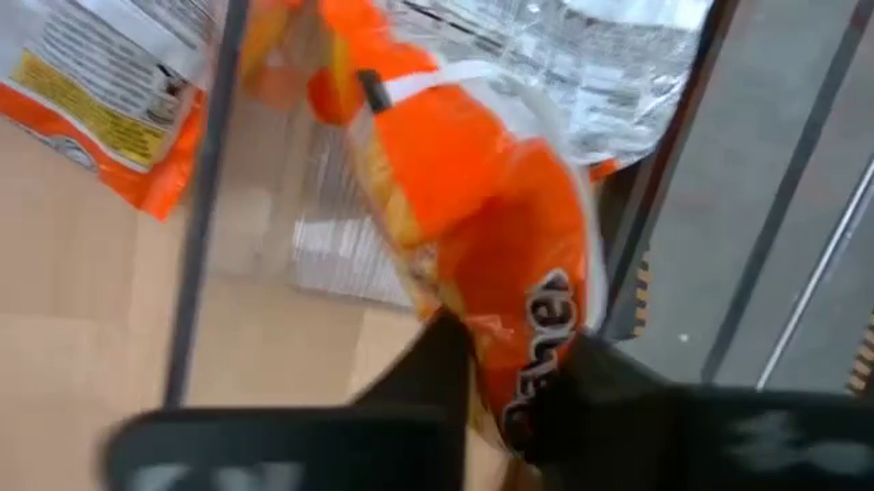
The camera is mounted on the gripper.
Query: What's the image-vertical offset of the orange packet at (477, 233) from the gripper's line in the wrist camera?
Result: 3 cm up.
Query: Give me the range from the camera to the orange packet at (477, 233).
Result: About 7 cm.
